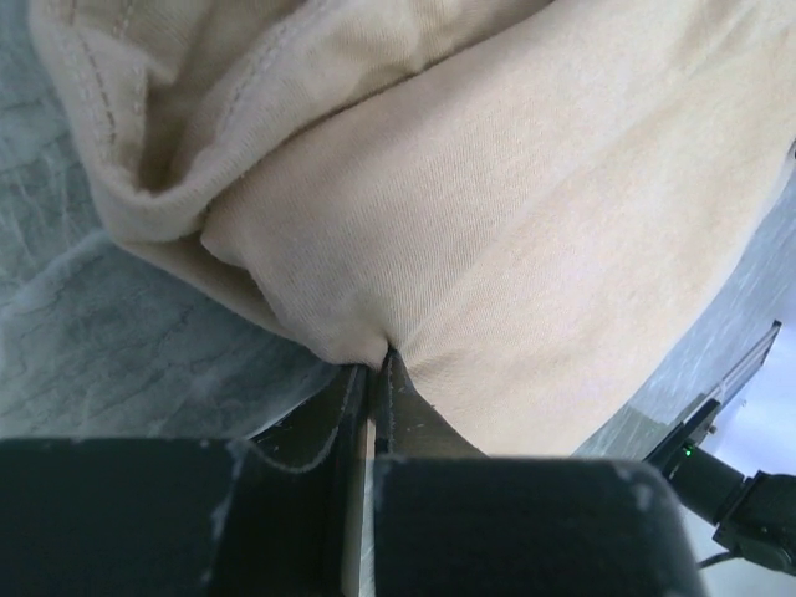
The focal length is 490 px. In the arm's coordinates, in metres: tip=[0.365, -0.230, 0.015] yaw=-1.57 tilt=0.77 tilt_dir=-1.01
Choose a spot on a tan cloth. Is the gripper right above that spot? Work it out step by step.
Tan cloth: at (524, 208)
Where the gripper would land: (376, 359)
Offset right in the picture ≈ 0.038 m
Offset up in the picture ≈ 0.045 m
Picture right, in the arm's axes = (cos(yaw), sin(yaw)) = (cos(-1.57), sin(-1.57)) = (0.001, -1.000)
Picture up, in the arm's axes = (-sin(yaw), cos(yaw)) = (1.000, 0.001)
Move = offset right × picture right + offset up × picture up = 0.038 × (0.001, -1.000) + 0.045 × (1.000, 0.001) = (0.045, -0.038) m
Goal = tip + move = (0.365, -0.230) + (0.045, -0.038) = (0.410, -0.268) m
Distance to move = √(0.045² + (-0.038)²) = 0.059 m
Lined up (within 0.02 m)? 0.059 ≥ 0.02, so no
